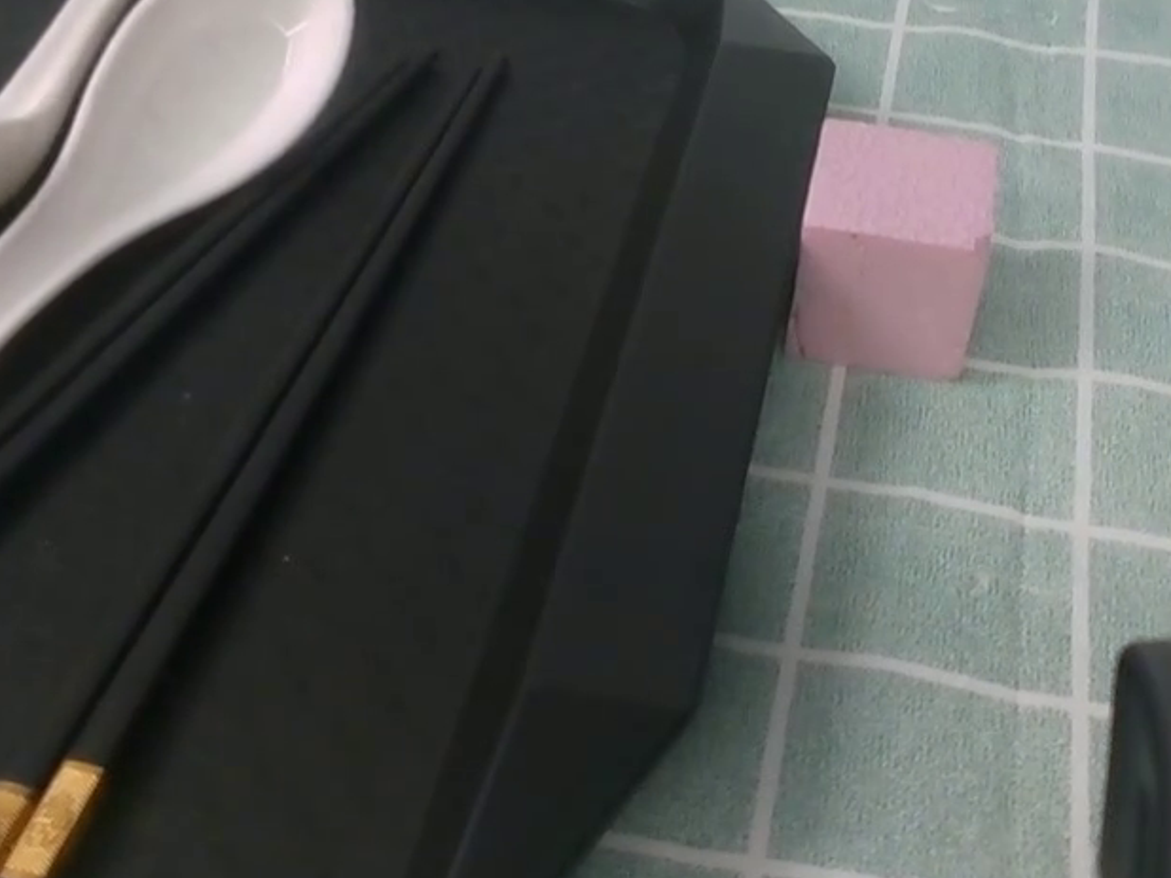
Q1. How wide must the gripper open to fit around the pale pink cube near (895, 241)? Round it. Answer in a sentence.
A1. To fit around the pale pink cube near (895, 241), the fingers should spread 0.04 m.

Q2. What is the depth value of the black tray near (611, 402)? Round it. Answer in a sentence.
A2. The z-distance from the camera to the black tray near (611, 402) is 0.29 m.

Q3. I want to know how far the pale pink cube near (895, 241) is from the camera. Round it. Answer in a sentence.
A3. Measured from the camera, the pale pink cube near (895, 241) is 0.32 m away.

